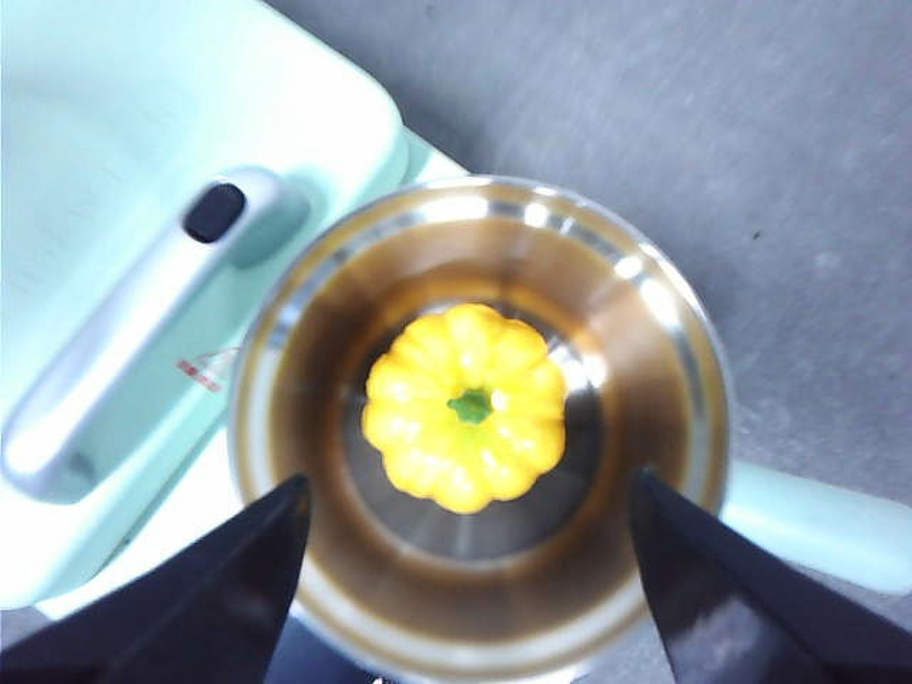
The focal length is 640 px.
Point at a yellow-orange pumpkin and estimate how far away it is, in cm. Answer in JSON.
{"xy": [466, 409], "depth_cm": 23.0}
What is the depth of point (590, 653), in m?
0.190
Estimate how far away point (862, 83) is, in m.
0.373
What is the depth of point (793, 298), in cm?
35.3
